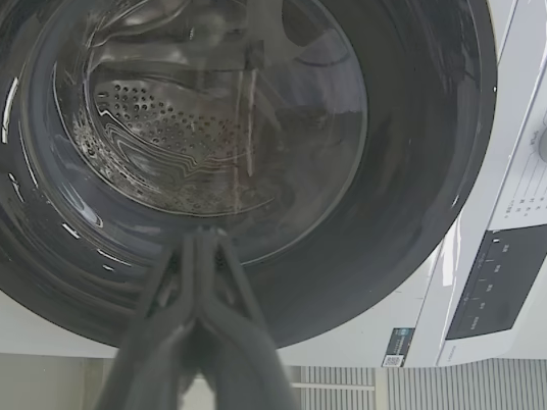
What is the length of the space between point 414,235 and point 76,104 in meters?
0.341

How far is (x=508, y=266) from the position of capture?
1.836 ft

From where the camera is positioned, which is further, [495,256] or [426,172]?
[495,256]

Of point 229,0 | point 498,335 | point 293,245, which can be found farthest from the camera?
point 498,335

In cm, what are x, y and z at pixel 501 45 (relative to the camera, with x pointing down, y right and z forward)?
(-12.6, 17.8, 42.1)

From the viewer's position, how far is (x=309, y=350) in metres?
0.593

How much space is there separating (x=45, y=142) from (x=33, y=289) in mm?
148

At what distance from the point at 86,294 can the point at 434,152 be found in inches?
13.85

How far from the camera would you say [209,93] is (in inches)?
18.65

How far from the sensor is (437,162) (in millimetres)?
434

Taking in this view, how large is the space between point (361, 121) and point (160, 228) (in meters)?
0.238

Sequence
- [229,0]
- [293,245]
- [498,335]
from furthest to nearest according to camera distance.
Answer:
1. [498,335]
2. [293,245]
3. [229,0]

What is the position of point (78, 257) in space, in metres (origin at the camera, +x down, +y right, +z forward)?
(0.053, -0.195, 0.480)

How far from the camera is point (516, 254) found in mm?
552

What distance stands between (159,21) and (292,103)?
139mm

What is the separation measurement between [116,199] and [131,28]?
18.1 centimetres

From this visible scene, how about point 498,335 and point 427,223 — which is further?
point 498,335

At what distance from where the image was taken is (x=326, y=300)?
1.663 ft

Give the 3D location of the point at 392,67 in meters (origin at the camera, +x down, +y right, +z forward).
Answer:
(-0.106, 0.090, 0.405)

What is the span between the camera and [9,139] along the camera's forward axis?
0.426 metres

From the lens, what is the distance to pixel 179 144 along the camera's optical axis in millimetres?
502

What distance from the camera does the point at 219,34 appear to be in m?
0.441

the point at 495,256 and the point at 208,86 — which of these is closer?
the point at 208,86
